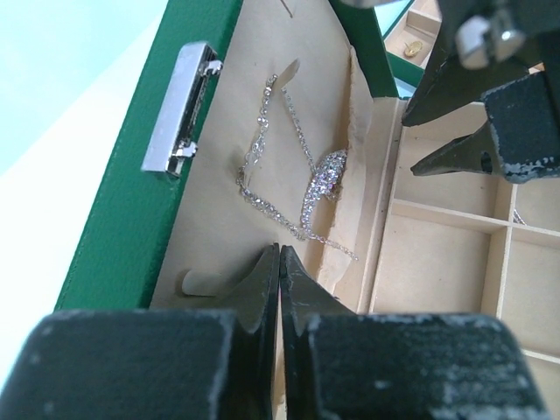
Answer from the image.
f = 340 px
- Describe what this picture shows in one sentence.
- Black robot grippers reach over an open green box with a beige lining, divided compartments and a sparkly chain inside.
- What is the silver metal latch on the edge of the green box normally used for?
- Keeping the box closed
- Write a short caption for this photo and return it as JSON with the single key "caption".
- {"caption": "Black gripper fingers over an open green box holding sparkly jewelry"}
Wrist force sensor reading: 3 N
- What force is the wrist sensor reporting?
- 3 N
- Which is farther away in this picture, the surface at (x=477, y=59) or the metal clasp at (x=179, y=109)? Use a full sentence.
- As for the surface at (x=477, y=59) and the metal clasp at (x=179, y=109), the farther away is the surface at (x=477, y=59).
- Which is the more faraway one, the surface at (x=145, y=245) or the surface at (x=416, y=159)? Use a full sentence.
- Out of the surface at (x=145, y=245) and the surface at (x=416, y=159), the one further from the camera is the surface at (x=416, y=159).
